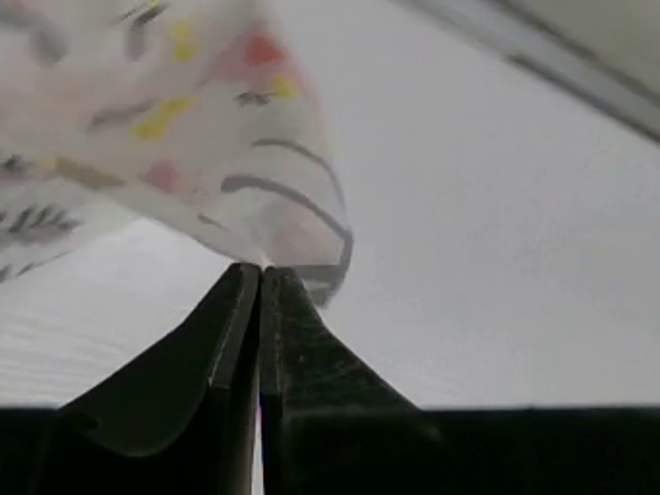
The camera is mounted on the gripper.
Operator: how far is it the spot at <620, 188> to the spot at <324, 401>
In cm, please. Digits only.
Robot: 49.7
Operator: Along the viewing direction, how far away is the spot at <620, 188> in cm? Digits only.
Robot: 53.3
Operator: quick q: the spot at <347, 120> under 20 cm from the cam?
Robot: No.
